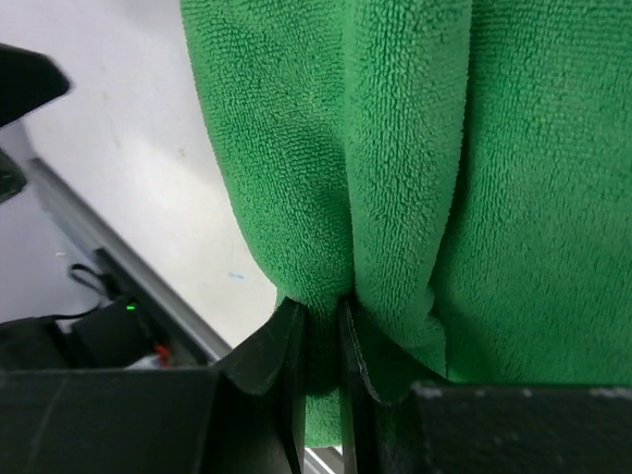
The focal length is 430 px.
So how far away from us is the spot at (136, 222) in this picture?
Roughly 14.4in from the viewpoint.
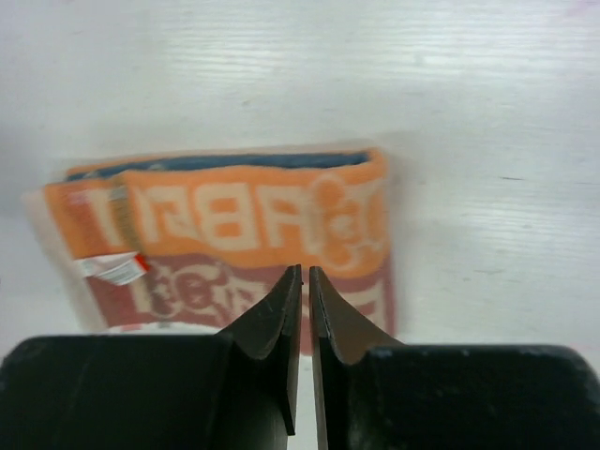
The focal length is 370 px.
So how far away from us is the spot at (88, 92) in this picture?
Roughly 9.6in from the viewpoint.
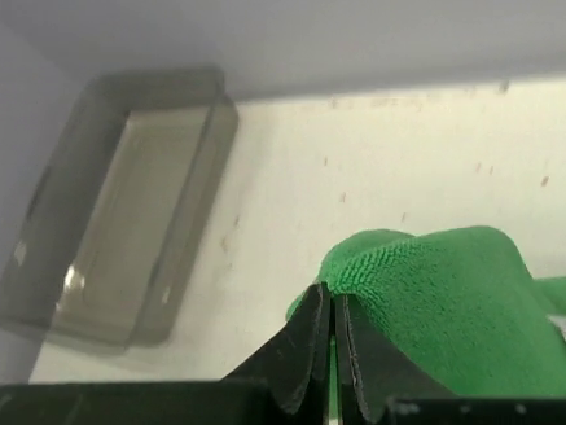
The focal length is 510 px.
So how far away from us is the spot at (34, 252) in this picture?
Roughly 32.2in from the viewpoint.
